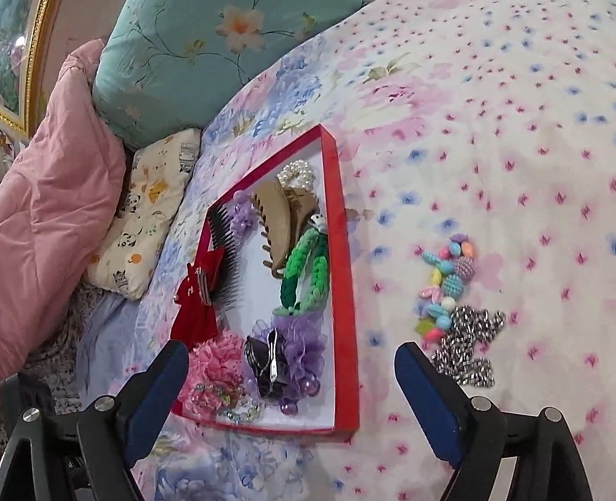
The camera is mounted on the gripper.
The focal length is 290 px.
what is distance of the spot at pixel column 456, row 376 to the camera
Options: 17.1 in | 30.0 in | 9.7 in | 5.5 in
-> 5.5 in
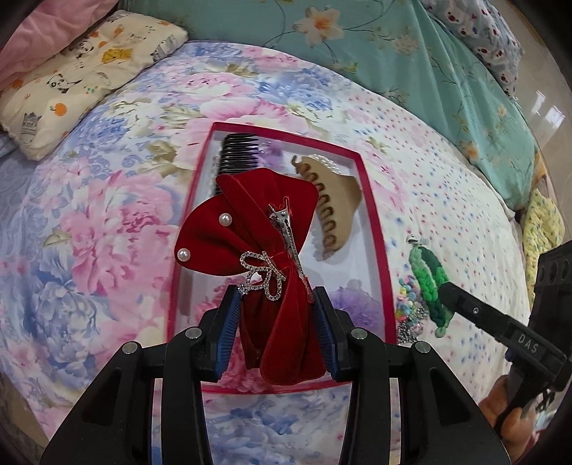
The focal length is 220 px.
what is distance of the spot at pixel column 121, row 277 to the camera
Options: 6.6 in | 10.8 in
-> 6.6 in
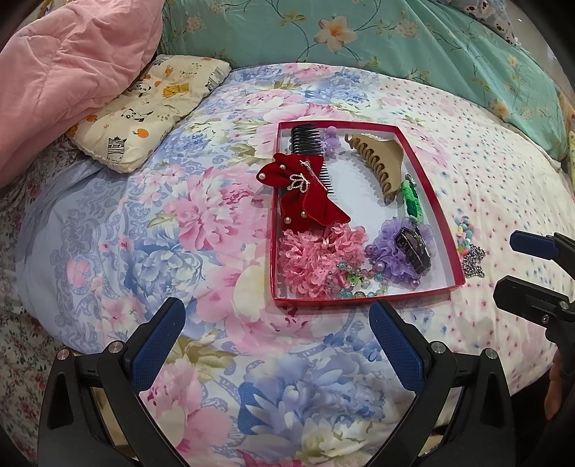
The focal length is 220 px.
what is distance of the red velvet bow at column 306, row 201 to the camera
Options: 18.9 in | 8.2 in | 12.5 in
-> 8.2 in
